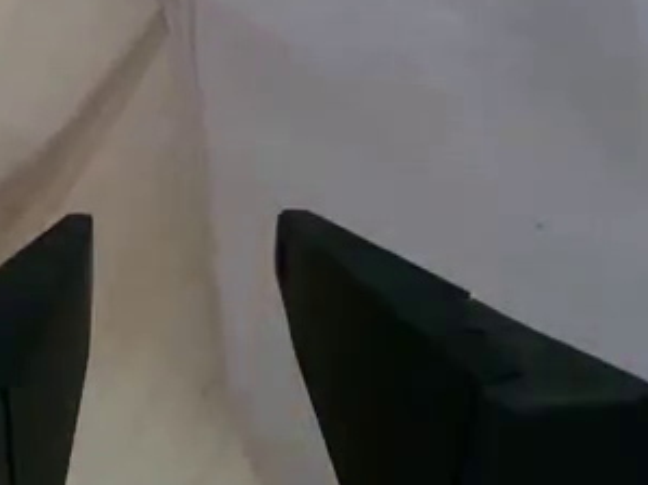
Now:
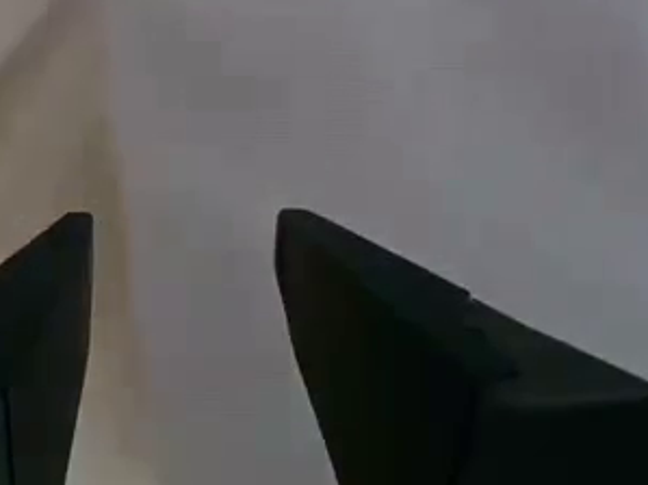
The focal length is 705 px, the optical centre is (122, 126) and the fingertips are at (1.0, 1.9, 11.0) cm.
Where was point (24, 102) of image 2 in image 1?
[123, 108]
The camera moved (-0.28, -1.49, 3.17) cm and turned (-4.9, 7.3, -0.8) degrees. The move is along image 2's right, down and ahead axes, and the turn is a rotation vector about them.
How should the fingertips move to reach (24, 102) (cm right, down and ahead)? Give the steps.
Same point in image 1: (123, 108)
Lens distortion: small
Corrected for the turn = (123, 108) rotated by (4.9, -7.3, 0.8) degrees = (33, 46)
Disparity in y = 46 − 102 = -56 px
Pixels from centre = 46 − 126 = -80 px
Depth = (focal length × move down − pixels from centre × move ahead) ÷ disparity = (705 × (-1.49) − (-80) × 3.17) ÷ (-56) = (-1050.45 − (-253.6)) ÷ (-56) = -796.85 ÷ (-56) = 14.2 cm
Right of the camera = (x − centre x) × depth ÷ focal length = (24 − 122) × 14.2 ÷ 705 = -2.0 cm
Down from the camera = (y − centre y) × depth ÷ focal length = (102 − 126) × 14.2 ÷ 705 = -0.5 cm
From the fingertips = (right, down, depth) − fingertips = (-2.0, -0.5, 14.2) − (1.0, 1.9, 11.0) = (-3.0, -2.4, 3.2) cm
Would closing now pinch that exact spot? no
